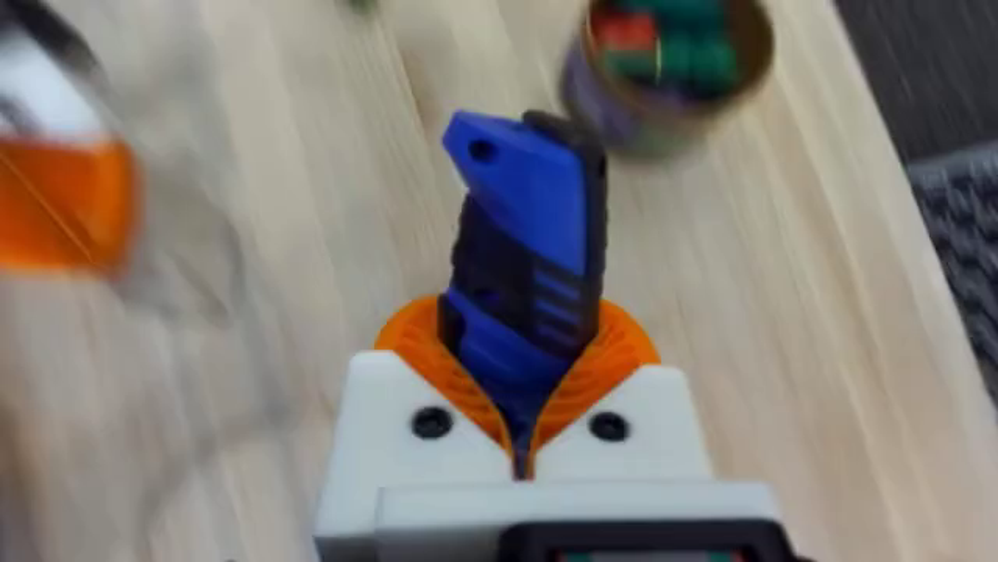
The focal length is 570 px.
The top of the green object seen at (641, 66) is 8.4 cm above the tabletop.
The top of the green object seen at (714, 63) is 9.2 cm above the tabletop.
